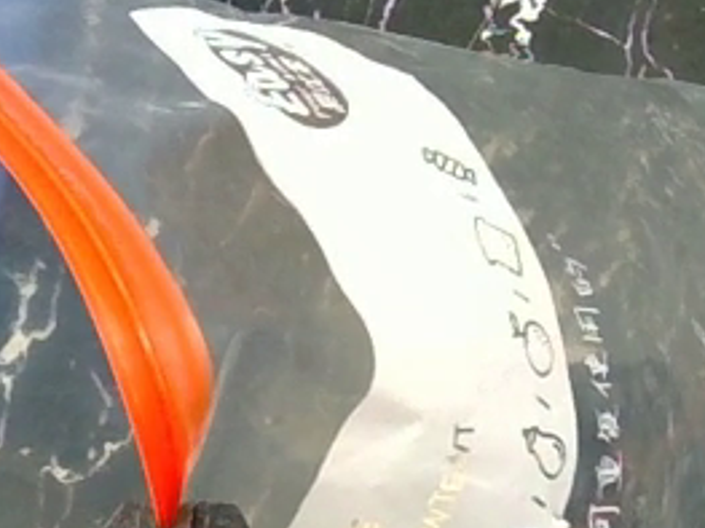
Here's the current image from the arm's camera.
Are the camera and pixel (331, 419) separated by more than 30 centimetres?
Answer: No
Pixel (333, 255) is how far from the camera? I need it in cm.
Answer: Looks like 16.4 centimetres.
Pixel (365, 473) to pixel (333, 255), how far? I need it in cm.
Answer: 3.1 centimetres or so.
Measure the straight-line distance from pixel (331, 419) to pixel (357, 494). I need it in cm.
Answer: Somewhere around 1.2 centimetres.
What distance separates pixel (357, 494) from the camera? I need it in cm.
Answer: Roughly 16.0 centimetres from the viewpoint.
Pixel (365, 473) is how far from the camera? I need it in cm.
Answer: Maybe 16.1 centimetres.
